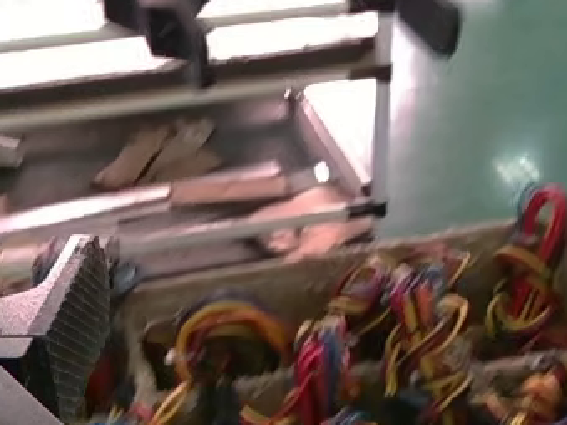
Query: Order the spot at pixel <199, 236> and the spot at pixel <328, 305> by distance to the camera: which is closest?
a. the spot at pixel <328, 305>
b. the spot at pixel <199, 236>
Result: a.
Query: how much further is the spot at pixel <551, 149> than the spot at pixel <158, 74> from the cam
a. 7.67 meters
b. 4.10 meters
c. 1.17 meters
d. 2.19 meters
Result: c.
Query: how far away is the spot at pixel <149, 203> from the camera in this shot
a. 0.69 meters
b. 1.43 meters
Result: b.
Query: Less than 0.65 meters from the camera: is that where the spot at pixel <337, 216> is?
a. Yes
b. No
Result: b.
